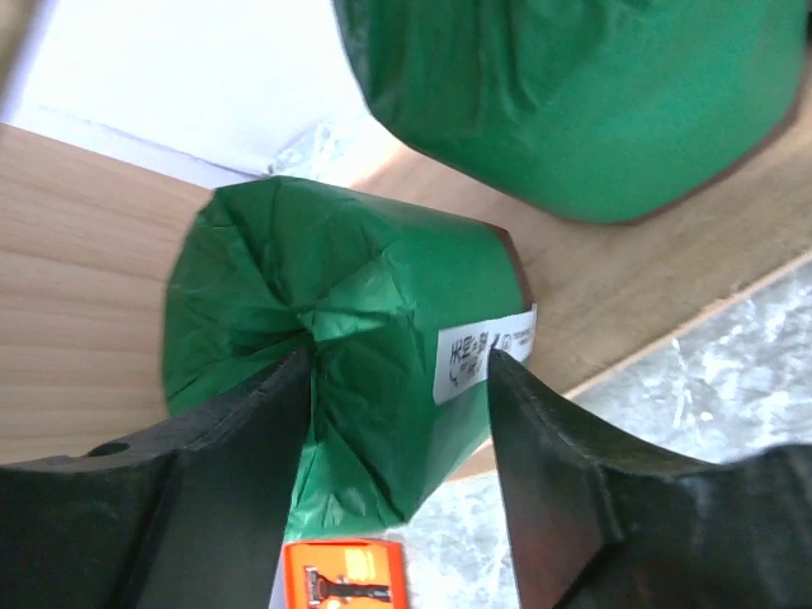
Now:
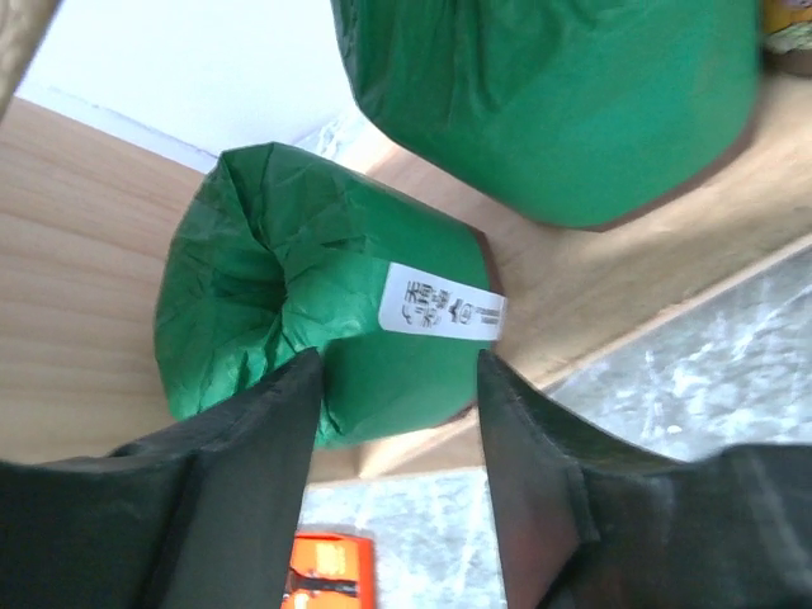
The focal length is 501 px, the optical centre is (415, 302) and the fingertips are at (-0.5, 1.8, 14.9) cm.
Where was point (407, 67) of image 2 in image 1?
[425, 67]
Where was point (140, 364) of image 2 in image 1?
[148, 398]
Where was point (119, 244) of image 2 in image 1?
[123, 271]
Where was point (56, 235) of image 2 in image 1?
[57, 268]
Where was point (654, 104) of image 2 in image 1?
[701, 89]
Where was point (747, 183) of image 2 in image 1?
[794, 163]
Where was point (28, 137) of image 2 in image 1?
[19, 166]
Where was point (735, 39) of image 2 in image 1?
[787, 9]
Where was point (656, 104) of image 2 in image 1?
[703, 89]
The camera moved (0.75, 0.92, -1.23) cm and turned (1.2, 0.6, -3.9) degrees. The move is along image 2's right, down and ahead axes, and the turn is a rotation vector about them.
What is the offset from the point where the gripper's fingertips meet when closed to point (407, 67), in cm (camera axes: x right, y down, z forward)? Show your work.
Same point in image 1: (425, 67)
Lens distortion: small
Corrected for the turn = (425, 67) rotated by (-1.2, -0.6, 3.9) degrees = (435, 81)
Disparity in x = 435 - 407 = 28 px
Pixels from centre = 435 - 415 = 20 px
Depth = (focal length · move right - pixels from centre · move ahead) / disparity = (501 · 0.75 - 20 · (-1.23)) / 28 = (375.75 - (-24.6)) / 28 = 400.35 / 28 = 14.3 cm
Right of the camera = (x - centre x) · depth / focal length = (407 - 415) · 14.3 / 501 = -0.2 cm
Down from the camera = (y - centre y) · depth / focal length = (67 - 302) · 14.3 / 501 = -6.7 cm
From the fingertips = (right, down, depth) - fingertips = (-0.2, -6.7, 14.3) - (-0.5, 1.8, 14.9) = (0.3, -8.5, -0.6) cm
Is that point where the fingertips would close? no
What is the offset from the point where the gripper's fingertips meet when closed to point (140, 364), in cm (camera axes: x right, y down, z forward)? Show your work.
Same point in image 1: (148, 398)
Lens distortion: small
Corrected for the turn = (148, 398) rotated by (-1.2, -0.6, 3.9) degrees = (134, 391)
Disparity in y = 391 - 364 = 27 px
Pixels from centre = 391 - 302 = 89 px
Depth = (focal length · move down - pixels from centre · move ahead) / disparity = (501 · 0.92 - 89 · (-1.23)) / 27 = (460.92 - (-109.47)) / 27 = 570.39 / 27 = 21.1 cm
Right of the camera = (x - centre x) · depth / focal length = (140 - 415) · 21.1 / 501 = -11.6 cm
Down from the camera = (y - centre y) · depth / focal length = (364 - 302) · 21.1 / 501 = 2.6 cm
From the fingertips = (right, down, depth) - fingertips = (-11.6, 2.6, 21.1) - (-0.5, 1.8, 14.9) = (-11.1, 0.8, 6.2) cm
Is that point where the fingertips would close? no
